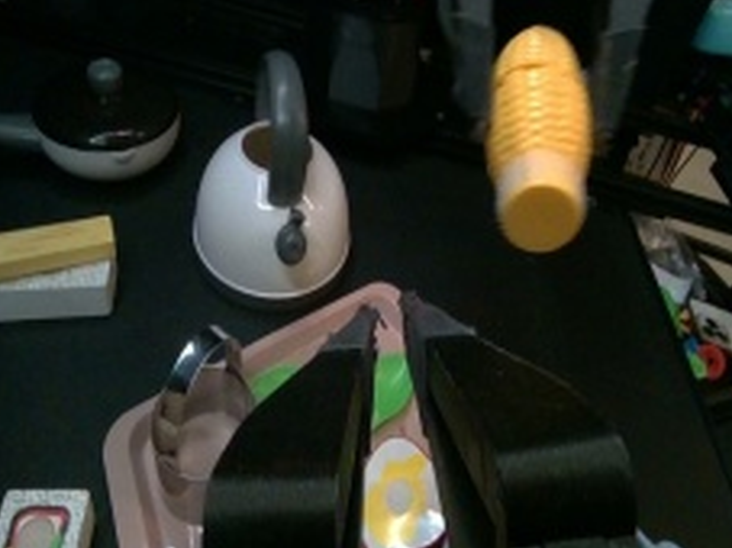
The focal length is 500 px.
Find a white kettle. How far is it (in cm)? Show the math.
Pixel: (272, 211)
Edges: (204, 178), (340, 178)
Size in pixels = 340 − 204 = 136 px
True size ≈ 9.9 cm
Distance from the camera = focal length × true size ÷ size in pixels = 500 × 9.9 ÷ 136 = 36.4 cm
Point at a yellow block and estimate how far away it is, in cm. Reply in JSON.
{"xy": [43, 249], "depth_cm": 32.2}
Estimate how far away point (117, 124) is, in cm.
40.9
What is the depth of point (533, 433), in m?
0.077
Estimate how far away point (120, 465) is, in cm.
27.2
